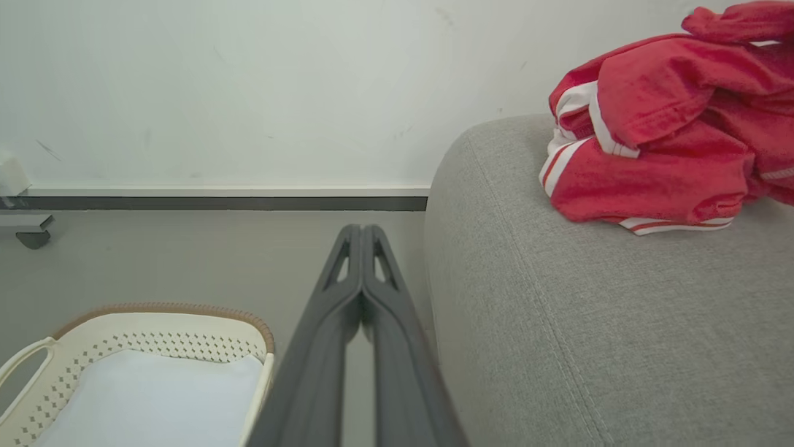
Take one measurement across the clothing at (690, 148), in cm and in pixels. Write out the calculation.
Physical size ≈ 13.9 cm
Edge pixels: (682, 33), (697, 228)
Apparent size = sqrt((697 - 682)^2 + (228 - 33)^2) = 196 px
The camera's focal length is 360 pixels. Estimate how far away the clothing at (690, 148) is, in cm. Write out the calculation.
Depth = focal length * physical size / apparent size = 360 * 13.9 / 196 = 25.5 cm
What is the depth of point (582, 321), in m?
0.23
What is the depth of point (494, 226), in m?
0.34
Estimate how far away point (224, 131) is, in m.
0.78
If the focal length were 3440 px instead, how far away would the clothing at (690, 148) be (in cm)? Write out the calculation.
Depth = focal length * physical size / apparent size = 3440 * 13.9 / 196 = 244.0 cm
